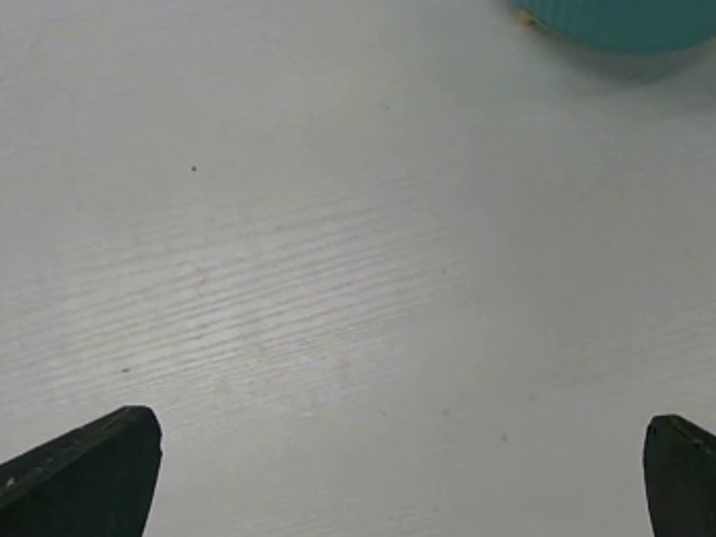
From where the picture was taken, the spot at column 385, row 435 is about 329mm away.
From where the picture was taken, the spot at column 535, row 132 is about 356mm away.
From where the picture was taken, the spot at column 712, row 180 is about 339mm away.
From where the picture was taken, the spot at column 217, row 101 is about 381mm away.
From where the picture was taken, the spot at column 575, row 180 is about 348mm away.
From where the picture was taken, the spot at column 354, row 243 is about 353mm away.
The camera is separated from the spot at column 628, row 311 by 329mm.
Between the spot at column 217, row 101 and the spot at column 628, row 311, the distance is 206mm.
